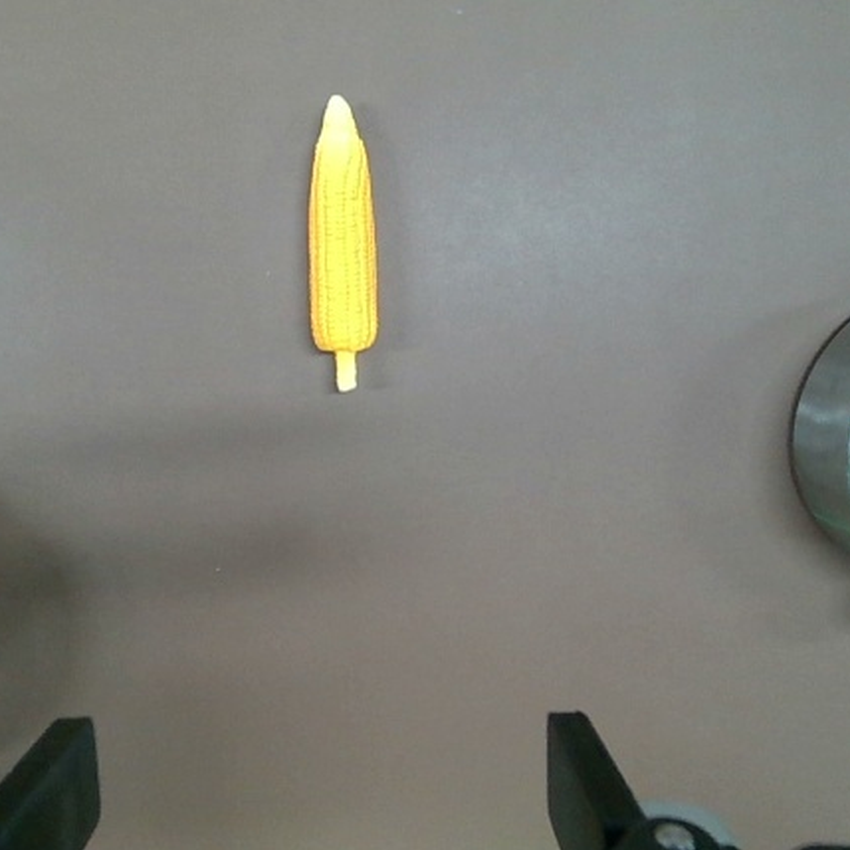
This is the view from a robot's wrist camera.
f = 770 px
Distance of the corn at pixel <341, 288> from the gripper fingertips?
About 41.5 centimeters.
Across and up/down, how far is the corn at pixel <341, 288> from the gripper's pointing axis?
0.9 centimeters to the left / 12.6 centimeters up.
